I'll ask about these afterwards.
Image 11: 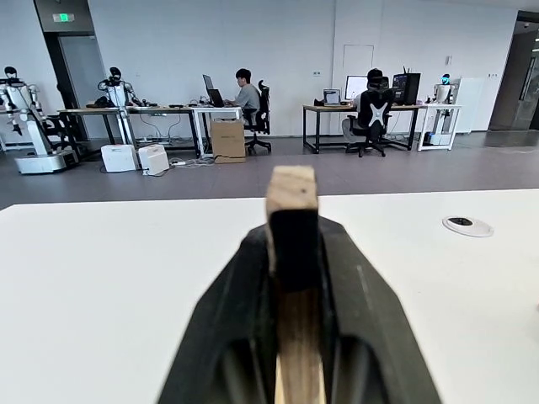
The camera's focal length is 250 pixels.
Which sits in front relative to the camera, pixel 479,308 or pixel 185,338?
Pixel 185,338.
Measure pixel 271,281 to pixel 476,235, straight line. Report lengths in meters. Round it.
0.34 m.
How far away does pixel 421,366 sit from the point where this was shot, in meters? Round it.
0.05 m.
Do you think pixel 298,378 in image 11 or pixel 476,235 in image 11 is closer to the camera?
Pixel 298,378 in image 11.
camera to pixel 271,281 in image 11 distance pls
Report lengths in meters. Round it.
0.07 m.
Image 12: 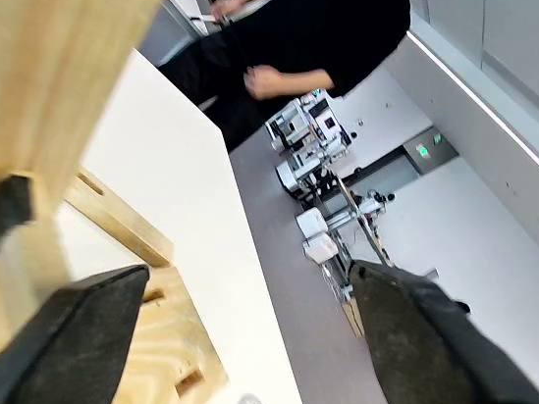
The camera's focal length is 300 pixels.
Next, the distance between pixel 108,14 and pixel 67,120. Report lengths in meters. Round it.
0.03 m.
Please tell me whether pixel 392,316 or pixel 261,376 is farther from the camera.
Pixel 261,376.
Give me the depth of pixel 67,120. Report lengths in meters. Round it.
0.09 m.
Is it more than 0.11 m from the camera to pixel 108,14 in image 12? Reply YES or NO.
NO.
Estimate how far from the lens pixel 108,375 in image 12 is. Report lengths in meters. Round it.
0.07 m.
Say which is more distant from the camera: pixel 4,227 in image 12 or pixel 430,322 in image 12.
Pixel 4,227 in image 12.
